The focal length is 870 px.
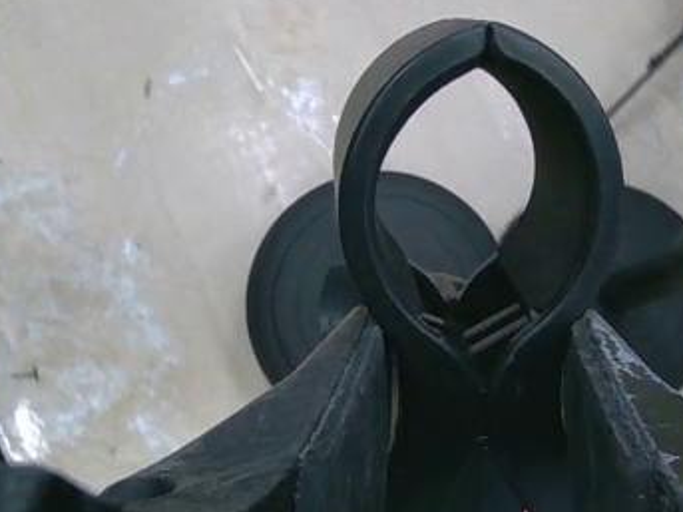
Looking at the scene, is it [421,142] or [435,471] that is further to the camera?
[421,142]

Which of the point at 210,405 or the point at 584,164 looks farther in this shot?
the point at 210,405

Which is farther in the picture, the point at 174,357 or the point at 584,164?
the point at 174,357

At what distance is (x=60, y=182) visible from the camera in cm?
40.2

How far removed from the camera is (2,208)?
0.399 m

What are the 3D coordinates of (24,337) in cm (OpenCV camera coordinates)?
(-13.0, 3.4, 39.0)

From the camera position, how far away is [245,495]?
0.246 feet

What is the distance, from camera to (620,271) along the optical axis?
1.206ft

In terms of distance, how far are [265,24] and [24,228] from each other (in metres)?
0.139

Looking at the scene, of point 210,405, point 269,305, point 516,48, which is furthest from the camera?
point 210,405

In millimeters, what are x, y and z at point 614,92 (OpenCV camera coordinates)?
(136, -81, 412)

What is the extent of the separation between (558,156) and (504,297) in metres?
0.026

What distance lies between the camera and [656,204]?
0.392 m

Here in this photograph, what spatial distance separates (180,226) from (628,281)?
0.647 feet

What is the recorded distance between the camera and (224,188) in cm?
40.2

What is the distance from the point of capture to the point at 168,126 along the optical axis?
407 millimetres

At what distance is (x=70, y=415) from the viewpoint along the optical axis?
0.384 metres

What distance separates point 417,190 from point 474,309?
24.6cm

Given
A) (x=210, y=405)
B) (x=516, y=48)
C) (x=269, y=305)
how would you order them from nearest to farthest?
(x=516, y=48), (x=269, y=305), (x=210, y=405)

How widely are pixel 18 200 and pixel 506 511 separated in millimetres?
309

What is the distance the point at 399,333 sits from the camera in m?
0.130

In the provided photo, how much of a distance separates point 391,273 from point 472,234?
0.258 m

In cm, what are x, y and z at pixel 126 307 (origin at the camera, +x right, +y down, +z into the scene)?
(-9.0, 2.2, 39.2)
